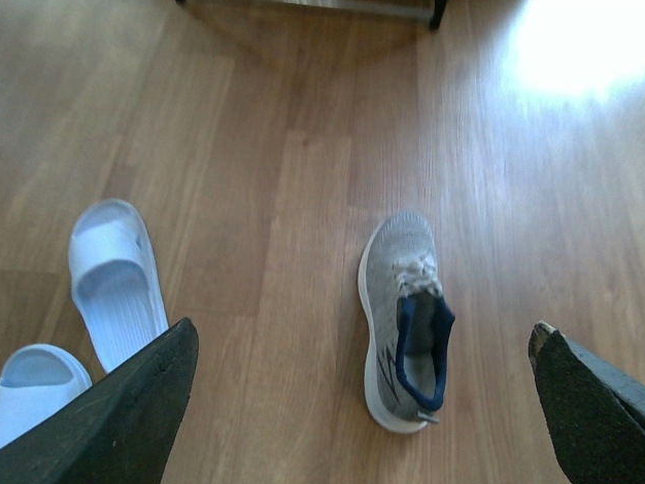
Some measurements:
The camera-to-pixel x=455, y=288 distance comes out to 525 mm.
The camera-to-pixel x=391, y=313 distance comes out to 436 mm.
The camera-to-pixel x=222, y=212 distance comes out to 574 mm.
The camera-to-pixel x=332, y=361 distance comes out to 485 mm.
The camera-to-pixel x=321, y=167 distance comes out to 605 mm.
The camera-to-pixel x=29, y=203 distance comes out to 574 mm.
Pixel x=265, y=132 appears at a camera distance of 632 mm.
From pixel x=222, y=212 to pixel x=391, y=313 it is 279 mm.
